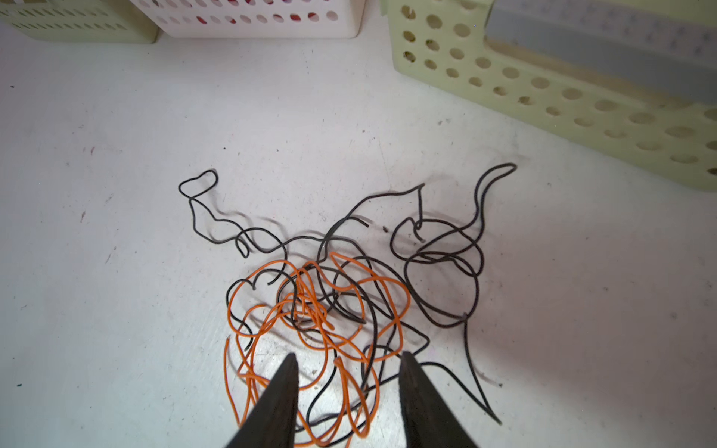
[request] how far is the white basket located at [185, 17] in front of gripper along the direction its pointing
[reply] Estimated 20.2 cm.
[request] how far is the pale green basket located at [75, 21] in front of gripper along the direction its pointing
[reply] Estimated 23.6 cm.
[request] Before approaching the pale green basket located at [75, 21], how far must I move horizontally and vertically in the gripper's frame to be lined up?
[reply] You'd move 25.3 cm to the left and 14.2 cm up.
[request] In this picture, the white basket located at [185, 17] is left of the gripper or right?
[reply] Left, judging by the image.
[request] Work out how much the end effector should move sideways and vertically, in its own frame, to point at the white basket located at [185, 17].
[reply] The sideways and vertical offset from the gripper's axis to the white basket located at [185, 17] is 13.1 cm to the left and 13.7 cm up.
